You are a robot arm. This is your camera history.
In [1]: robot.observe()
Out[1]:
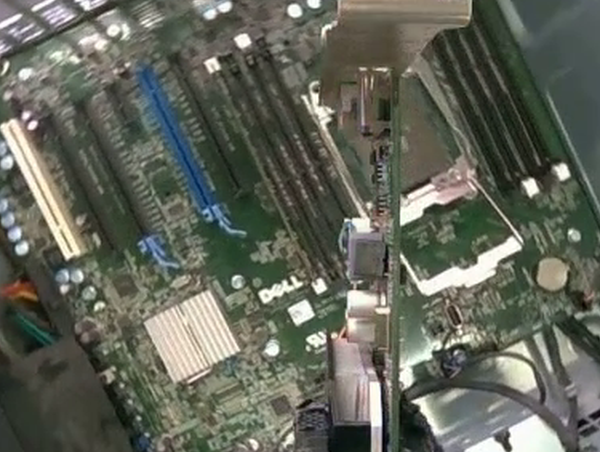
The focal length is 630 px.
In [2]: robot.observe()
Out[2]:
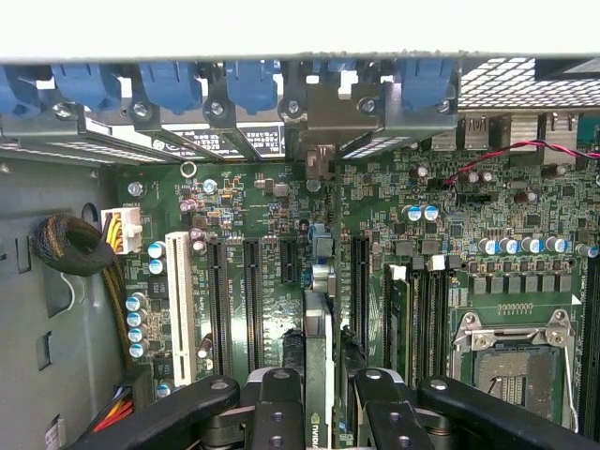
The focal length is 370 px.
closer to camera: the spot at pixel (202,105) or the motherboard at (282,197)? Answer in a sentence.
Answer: The spot at pixel (202,105) is closest.
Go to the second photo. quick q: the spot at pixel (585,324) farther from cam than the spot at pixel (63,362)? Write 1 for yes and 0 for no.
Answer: 1
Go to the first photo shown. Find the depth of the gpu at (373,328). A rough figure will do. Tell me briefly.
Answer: 15 cm or so.
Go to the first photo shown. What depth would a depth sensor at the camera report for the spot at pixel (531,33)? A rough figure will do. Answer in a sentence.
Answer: It's roughly 36 cm from the lens.
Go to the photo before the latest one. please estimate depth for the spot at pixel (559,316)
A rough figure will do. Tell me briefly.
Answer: Roughly 38 cm from the viewpoint.
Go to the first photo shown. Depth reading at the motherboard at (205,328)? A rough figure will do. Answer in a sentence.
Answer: It's roughly 37 cm from the lens.
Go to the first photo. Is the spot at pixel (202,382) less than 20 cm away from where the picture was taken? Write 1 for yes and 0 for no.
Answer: 0
